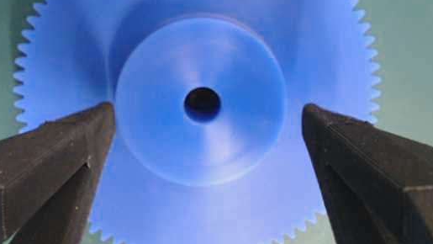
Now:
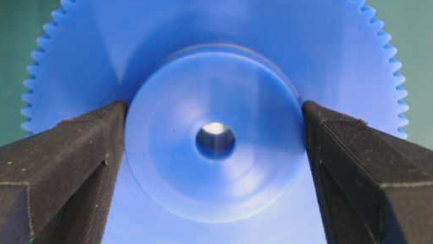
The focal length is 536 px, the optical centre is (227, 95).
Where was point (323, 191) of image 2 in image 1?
on the gripper
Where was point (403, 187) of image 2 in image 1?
on the gripper
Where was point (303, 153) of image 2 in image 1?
moved
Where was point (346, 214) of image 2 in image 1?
on the gripper
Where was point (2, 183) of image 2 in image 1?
on the gripper
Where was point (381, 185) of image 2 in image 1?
on the gripper
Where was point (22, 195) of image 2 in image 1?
on the gripper
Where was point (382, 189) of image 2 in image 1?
on the gripper
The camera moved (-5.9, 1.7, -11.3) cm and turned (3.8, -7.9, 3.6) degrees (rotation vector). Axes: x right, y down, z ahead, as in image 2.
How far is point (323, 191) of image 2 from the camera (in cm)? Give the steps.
Match in image 1: it moves with the camera, so can't triangulate
Depth ≈ 14.7 cm
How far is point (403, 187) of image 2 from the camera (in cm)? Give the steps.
Match in image 1: it moves with the camera, so can't triangulate
Depth ≈ 9.8 cm
